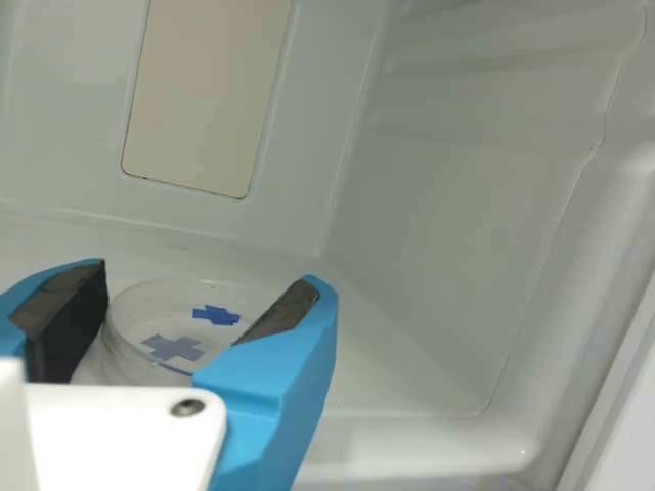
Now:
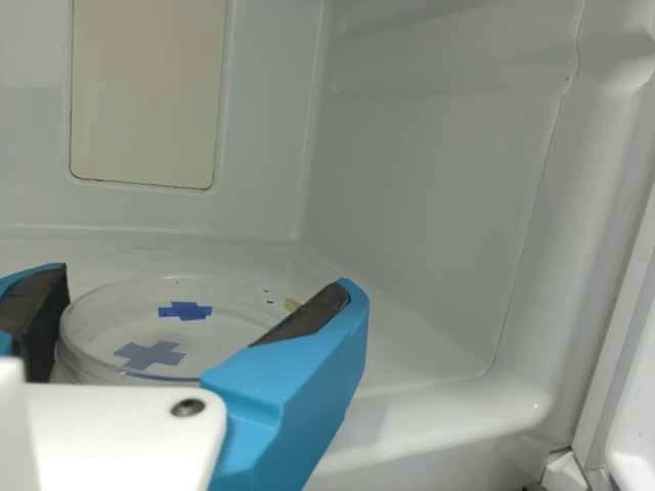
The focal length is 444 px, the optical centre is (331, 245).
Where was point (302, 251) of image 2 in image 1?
[322, 268]
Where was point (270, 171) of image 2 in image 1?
[303, 189]
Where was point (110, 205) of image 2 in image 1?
[151, 201]
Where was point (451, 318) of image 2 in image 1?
[454, 356]
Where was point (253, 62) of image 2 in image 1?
[301, 87]
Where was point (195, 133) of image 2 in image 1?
[239, 146]
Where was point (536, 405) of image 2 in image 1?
[523, 452]
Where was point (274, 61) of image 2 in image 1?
[321, 89]
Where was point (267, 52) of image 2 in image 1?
[316, 80]
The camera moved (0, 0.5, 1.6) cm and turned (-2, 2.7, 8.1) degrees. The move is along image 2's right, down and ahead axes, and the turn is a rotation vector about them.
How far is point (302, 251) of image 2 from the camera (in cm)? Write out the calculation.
In image 1: (322, 268)
Lens distortion: small
With the camera's turn undone = (322, 268) rotated by (2, -2.7, -8.1) degrees = (303, 255)
Disparity in y = 255 - 251 = 4 px, too small to triangulate
Estimated depth ≈ 38.4 cm
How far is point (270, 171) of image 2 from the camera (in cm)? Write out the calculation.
In image 1: (303, 189)
Lens distortion: small
With the camera's turn undone = (303, 189) rotated by (2, -2.7, -8.1) degrees = (273, 179)
Disparity in y = 179 - 171 = 8 px, too small to triangulate
Estimated depth ≈ 39.4 cm
